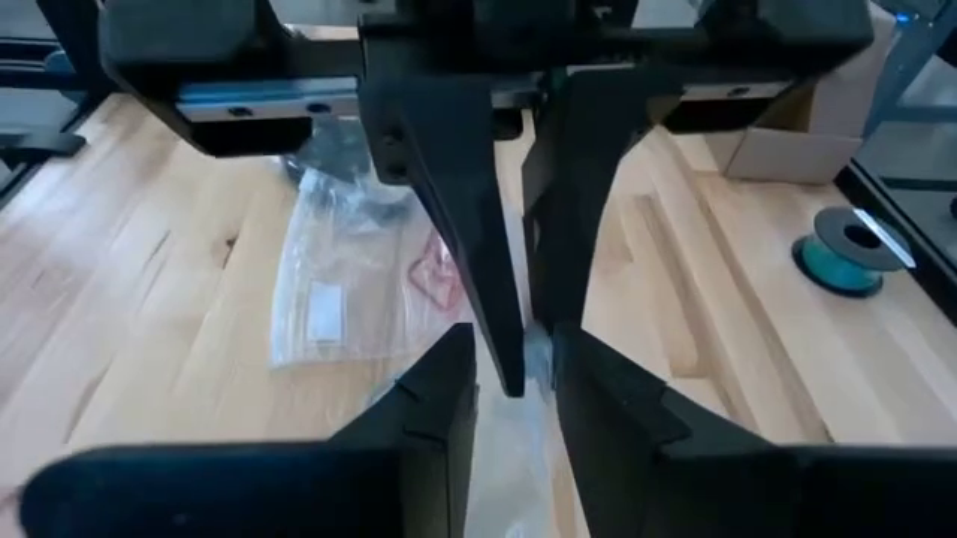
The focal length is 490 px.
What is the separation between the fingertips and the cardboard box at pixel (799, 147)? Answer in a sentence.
The gap is 17.5in.

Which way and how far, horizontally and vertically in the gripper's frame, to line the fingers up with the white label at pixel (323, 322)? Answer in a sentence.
Shift 4.4in left and 3.6in down.

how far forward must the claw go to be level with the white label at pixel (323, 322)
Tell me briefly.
7.5in ahead.

